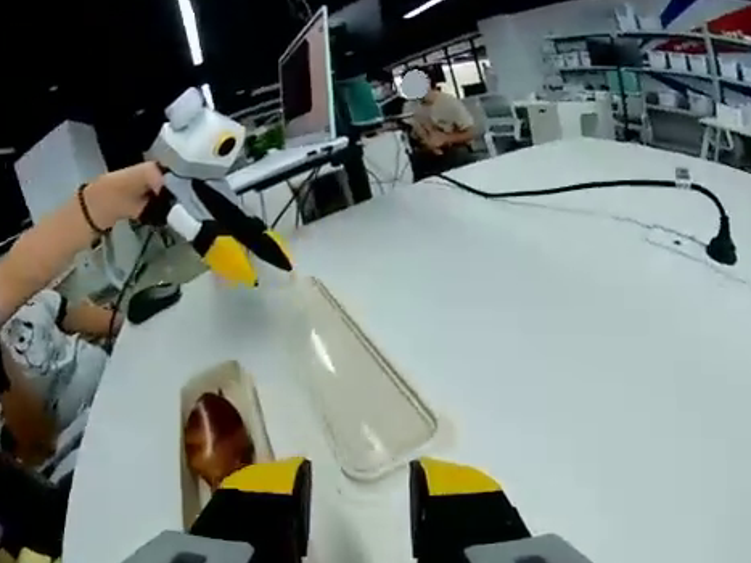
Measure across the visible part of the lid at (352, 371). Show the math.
True span ≈ 5.8 cm
Opposite edges: (312, 405), (378, 350)
Span in pixels = sqrt((378 - 312)^2 + (405 - 350)^2) = 86 px
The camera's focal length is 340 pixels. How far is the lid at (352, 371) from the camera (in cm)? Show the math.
Distance from the camera = focal length * true span / span in pixels = 340 * 5.8 / 86 = 22.9 cm
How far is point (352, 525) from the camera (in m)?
0.13
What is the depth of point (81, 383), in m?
0.53
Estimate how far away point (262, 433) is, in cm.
19.6
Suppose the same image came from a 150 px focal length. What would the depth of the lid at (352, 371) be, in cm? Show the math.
Distance from the camera = focal length * true span / span in pixels = 150 * 5.8 / 86 = 10.1 cm
